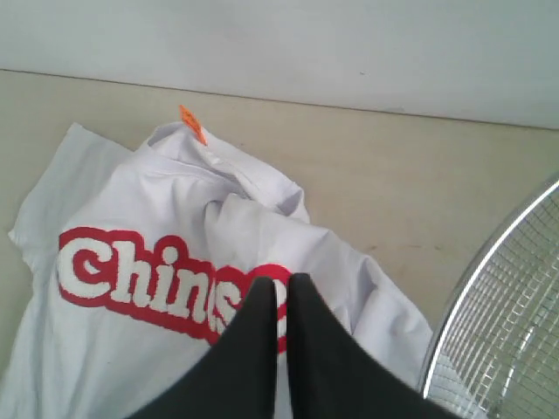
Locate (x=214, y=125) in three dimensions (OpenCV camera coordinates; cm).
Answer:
(-6.9, -7.2, 46.5)

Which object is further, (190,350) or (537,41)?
(190,350)

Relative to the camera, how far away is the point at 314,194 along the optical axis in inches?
15.26

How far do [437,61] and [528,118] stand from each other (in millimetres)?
87

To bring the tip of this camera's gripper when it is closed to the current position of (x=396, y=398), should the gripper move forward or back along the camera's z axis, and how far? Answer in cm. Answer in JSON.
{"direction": "back", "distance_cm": 5.7}

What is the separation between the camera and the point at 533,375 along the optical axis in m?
0.280

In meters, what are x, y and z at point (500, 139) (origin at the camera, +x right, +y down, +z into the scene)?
(0.170, -0.041, 0.332)

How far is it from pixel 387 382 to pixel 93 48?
48.7cm

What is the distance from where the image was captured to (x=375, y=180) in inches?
14.44

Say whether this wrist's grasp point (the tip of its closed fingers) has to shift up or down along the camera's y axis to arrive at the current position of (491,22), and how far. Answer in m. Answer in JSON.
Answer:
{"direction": "up", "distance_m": 0.127}

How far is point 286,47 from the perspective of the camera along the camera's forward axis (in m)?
0.329

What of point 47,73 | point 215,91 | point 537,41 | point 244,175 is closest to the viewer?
point 537,41

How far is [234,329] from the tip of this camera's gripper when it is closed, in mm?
35

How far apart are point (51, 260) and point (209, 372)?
515 mm

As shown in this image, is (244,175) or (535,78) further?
(244,175)

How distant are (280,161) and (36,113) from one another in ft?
1.346

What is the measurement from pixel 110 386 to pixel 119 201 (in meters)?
0.179

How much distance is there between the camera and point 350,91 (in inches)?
14.19

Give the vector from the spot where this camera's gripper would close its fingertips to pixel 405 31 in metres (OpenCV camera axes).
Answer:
(0.077, -0.133, 0.148)

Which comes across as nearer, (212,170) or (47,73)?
(212,170)

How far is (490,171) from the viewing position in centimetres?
32.8

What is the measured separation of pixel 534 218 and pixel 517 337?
0.082 meters

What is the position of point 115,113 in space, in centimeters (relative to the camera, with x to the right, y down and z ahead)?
(-20.3, -9.9, 54.3)

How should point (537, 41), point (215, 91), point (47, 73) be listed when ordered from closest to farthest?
point (537, 41), point (215, 91), point (47, 73)

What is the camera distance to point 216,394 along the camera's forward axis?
0.214 ft

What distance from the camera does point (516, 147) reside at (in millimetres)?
326

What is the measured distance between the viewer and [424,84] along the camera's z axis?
315 millimetres
